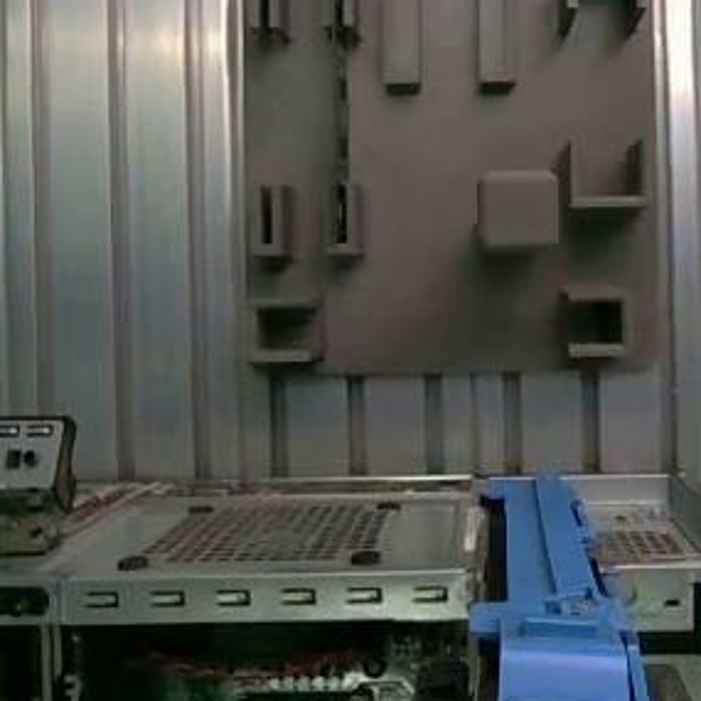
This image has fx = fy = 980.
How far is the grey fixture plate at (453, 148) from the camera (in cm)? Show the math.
True size ≈ 20.1 cm
Edges: (246, 161), (654, 154)
Size in the image = √((654 - 246)² + (161 - 154)²) = 408 px
Distance = focal length · true size / size in the image = 980 · 20.1 / 408 = 48.3 cm
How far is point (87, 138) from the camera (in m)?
0.495
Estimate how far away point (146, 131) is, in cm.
49.6
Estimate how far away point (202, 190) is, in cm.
49.6
